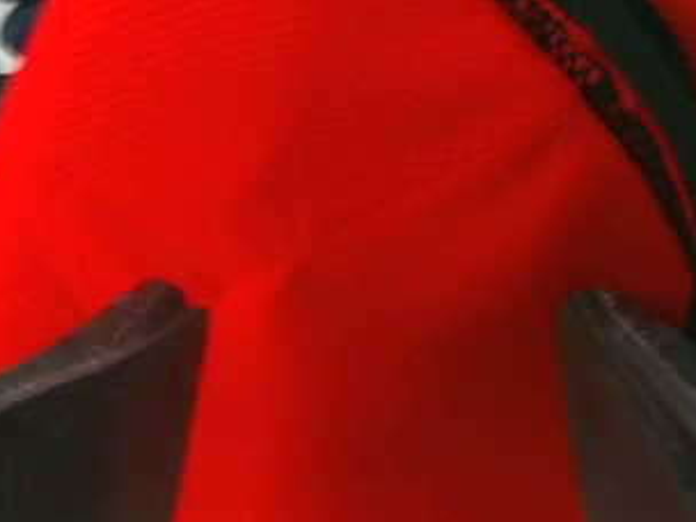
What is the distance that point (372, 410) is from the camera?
148 mm

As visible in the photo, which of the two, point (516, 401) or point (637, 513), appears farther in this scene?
point (516, 401)

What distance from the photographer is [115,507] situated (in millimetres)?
114

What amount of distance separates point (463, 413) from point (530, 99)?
46 millimetres

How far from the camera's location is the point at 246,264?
150mm

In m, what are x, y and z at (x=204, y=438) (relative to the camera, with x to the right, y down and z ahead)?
(-0.021, 0.026, 0.153)

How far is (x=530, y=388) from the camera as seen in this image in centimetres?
14.0

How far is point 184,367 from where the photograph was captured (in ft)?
0.469

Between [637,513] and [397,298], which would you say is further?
[397,298]

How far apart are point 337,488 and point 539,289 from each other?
0.042m

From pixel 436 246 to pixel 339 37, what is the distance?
32 millimetres

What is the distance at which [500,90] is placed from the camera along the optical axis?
135 mm

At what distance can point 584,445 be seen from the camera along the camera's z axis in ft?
0.449

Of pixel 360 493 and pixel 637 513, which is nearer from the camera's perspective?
pixel 637 513

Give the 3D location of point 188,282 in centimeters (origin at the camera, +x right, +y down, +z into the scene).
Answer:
(-2.4, 0.3, 15.4)

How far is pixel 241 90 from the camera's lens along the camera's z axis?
0.468 ft

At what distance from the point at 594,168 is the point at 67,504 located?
0.255ft

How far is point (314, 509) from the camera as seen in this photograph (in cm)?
15.0

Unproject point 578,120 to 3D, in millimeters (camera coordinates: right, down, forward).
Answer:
(31, -19, 132)

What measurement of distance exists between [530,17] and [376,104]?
0.97 inches
